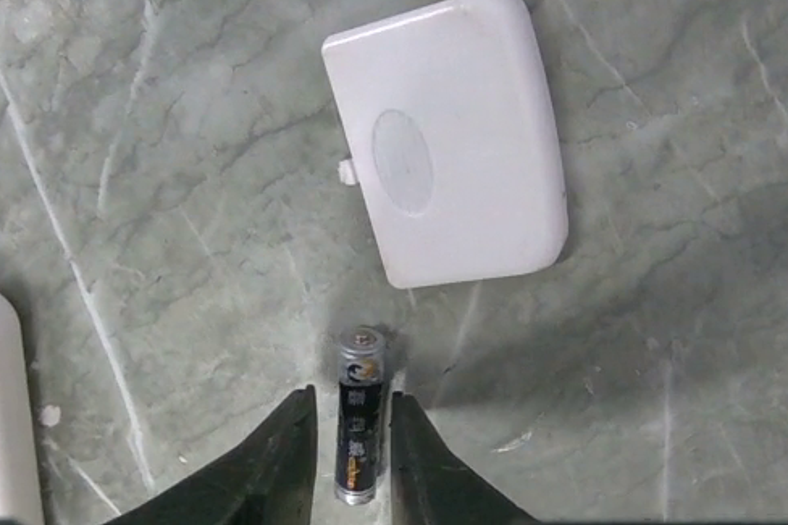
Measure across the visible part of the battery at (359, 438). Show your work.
Physical size ≈ 4.1 cm
Edge pixels: (358, 505), (362, 327)
Size in pixels = sqrt((362 - 358)^2 + (505 - 327)^2) = 178 px
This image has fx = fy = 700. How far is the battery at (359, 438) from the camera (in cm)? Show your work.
Distance = focal length * physical size / size in pixels = 700 * 4.1 / 178 = 16.1 cm
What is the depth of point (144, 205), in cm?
14.9
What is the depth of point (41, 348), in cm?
17.4
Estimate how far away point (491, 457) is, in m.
0.157
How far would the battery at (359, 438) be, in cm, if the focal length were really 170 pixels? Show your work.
Distance = focal length * physical size / size in pixels = 170 * 4.1 / 178 = 3.9 cm
